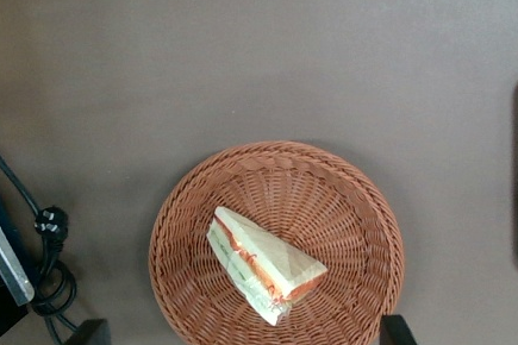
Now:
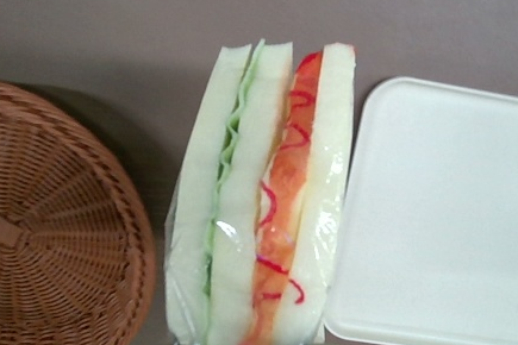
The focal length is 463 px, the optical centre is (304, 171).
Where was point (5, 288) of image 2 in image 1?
hidden
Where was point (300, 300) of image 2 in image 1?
moved
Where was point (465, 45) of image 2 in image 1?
out of view
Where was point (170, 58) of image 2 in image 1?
[372, 99]
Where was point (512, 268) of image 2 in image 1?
out of view
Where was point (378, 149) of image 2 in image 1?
out of view
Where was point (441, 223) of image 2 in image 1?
out of view
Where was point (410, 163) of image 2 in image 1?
out of view
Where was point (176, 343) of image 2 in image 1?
on the gripper
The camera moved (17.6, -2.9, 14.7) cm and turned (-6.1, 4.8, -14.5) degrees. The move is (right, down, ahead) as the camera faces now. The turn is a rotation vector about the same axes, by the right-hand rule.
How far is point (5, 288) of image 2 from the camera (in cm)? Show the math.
In image 1: hidden, so can't triangulate
Estimated depth: about 44.1 cm
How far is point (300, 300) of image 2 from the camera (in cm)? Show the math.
In image 1: it moved, so can't triangulate
Estimated depth: about 12.1 cm
